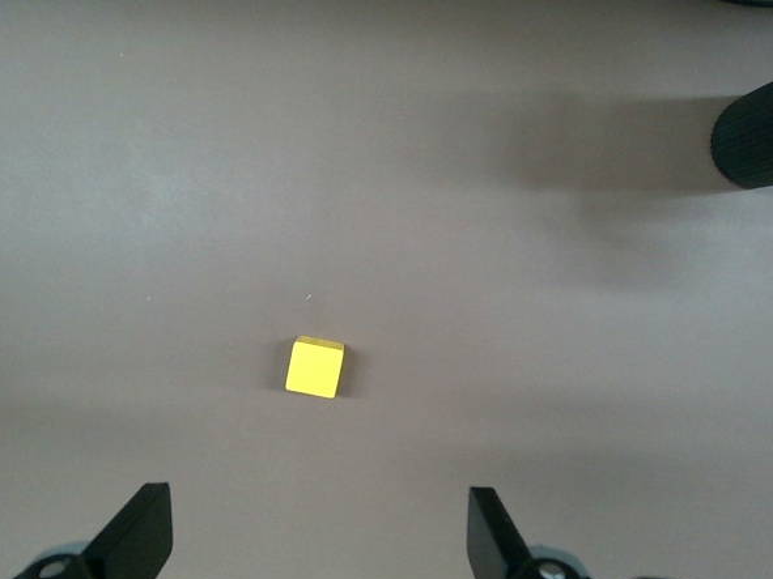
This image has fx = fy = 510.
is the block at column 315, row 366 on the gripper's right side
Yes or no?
no

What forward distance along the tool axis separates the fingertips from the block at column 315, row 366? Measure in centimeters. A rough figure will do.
33

